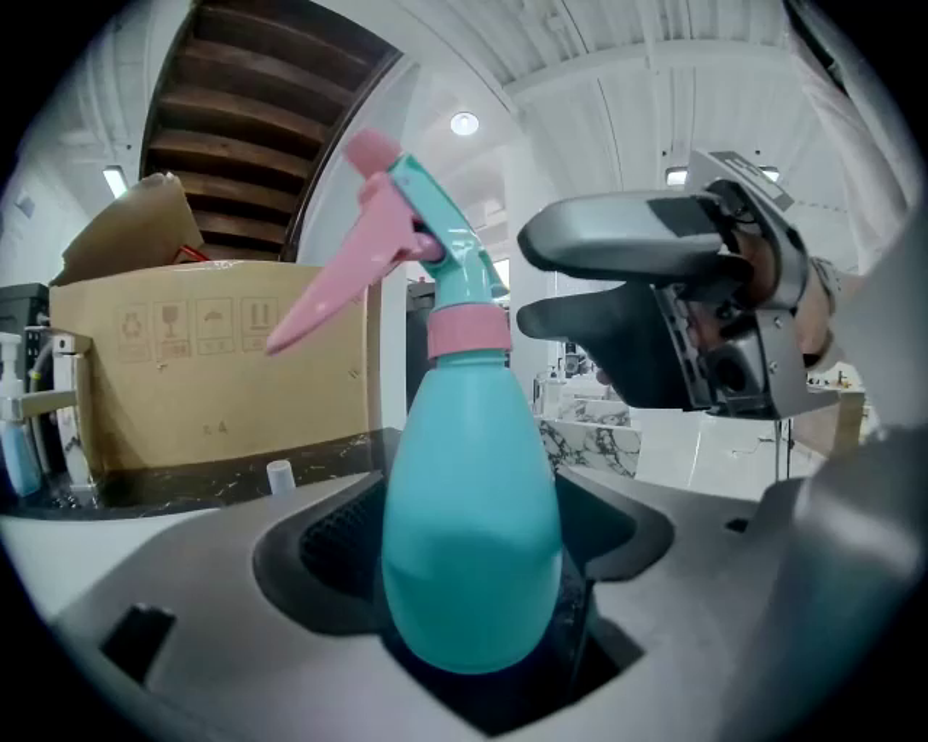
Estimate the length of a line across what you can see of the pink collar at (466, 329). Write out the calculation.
True size ≈ 1.5 cm
Opposite edges: (463, 305), (469, 350)
Size in pixels = √((469 − 463)² + (350 − 305)²) = 45 px
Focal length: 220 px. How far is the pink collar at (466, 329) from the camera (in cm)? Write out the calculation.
Depth = focal length × true size ÷ size in pixels = 220 × 1.5 ÷ 45 = 7.3 cm
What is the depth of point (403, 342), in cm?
67.8
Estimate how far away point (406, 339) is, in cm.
89.9
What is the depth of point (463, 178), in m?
2.379
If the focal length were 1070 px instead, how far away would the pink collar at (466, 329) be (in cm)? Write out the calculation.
Depth = focal length × true size ÷ size in pixels = 1070 × 1.5 ÷ 45 = 35.7 cm
